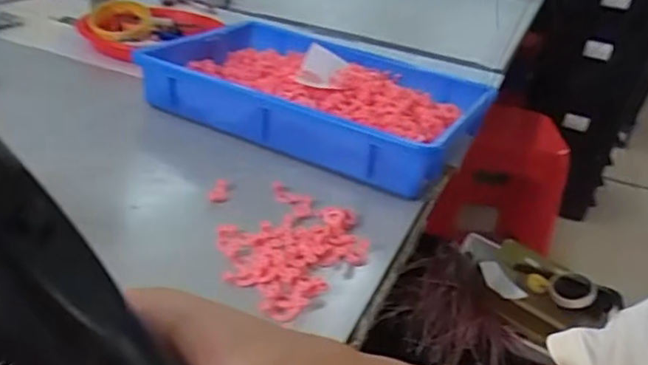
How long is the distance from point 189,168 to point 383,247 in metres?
0.216

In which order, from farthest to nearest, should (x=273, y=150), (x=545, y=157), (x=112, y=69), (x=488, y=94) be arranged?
(x=545, y=157) > (x=112, y=69) > (x=488, y=94) > (x=273, y=150)

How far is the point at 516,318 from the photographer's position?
121.0cm

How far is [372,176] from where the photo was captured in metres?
0.572

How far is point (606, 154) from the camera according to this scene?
2.441m

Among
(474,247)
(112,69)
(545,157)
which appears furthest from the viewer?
(545,157)

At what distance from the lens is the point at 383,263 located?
0.478 meters

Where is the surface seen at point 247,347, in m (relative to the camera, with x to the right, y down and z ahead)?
(-0.021, 0.045, 0.160)

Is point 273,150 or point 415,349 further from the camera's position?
point 415,349

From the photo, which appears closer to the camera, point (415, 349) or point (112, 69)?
point (112, 69)

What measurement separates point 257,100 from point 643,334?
0.418m

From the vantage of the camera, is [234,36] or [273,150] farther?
[234,36]

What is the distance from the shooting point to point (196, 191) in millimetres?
547

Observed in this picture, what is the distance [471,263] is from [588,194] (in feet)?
4.373

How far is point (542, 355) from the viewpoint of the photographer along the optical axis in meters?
1.207

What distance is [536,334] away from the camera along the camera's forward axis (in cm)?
121.5

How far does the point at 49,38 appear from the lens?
886mm

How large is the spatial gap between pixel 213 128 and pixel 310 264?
25.6 cm

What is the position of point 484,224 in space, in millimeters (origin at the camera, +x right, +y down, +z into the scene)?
(593, 157, 2196)

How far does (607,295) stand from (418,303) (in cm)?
40.0

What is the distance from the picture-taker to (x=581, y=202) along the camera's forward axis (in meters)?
2.469

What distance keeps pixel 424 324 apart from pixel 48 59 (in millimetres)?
847

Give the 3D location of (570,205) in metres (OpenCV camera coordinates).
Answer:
(0.997, 0.094, 2.409)
